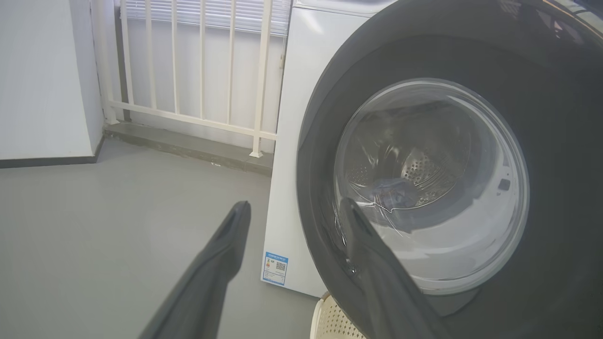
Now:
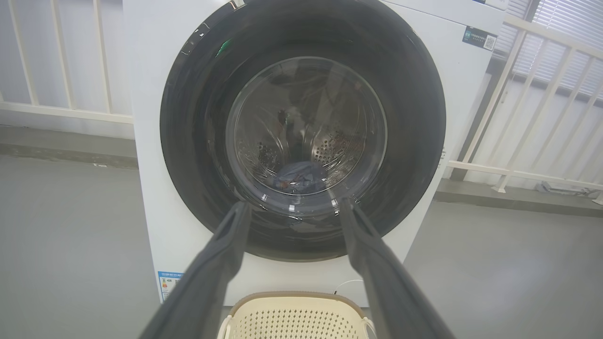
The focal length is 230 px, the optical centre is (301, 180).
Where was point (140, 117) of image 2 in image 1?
[280, 132]
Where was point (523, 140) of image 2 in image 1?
out of view
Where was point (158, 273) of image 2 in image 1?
[266, 253]
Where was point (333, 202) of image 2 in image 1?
[423, 220]
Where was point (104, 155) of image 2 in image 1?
[219, 156]
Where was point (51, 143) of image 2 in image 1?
[183, 143]
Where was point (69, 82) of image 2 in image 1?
[203, 98]
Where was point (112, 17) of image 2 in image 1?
[240, 47]
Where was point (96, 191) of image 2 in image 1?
[212, 184]
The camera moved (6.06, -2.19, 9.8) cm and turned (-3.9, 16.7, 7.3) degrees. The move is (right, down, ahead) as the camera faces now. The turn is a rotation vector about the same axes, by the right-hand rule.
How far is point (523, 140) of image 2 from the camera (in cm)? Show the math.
In image 1: out of view, so can't triangulate
Depth ≈ 147.0 cm
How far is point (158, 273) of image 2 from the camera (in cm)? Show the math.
In image 1: (266, 253)
Lens distortion: small
Corrected for the turn = (266, 253) rotated by (3.9, -16.7, -7.3) degrees = (203, 250)
Parallax in x = 203 - 158 = 45 px
Pixels from centre = 203 - 301 = -98 px
Depth = (focal length * move right - pixels from centre * move ahead) / parallax = (230 * 6.06 - (-98) * 9.8) / 45 = (1393.8 - (-960.4)) / 45 = 2354.2 / 45 = 52.3 cm
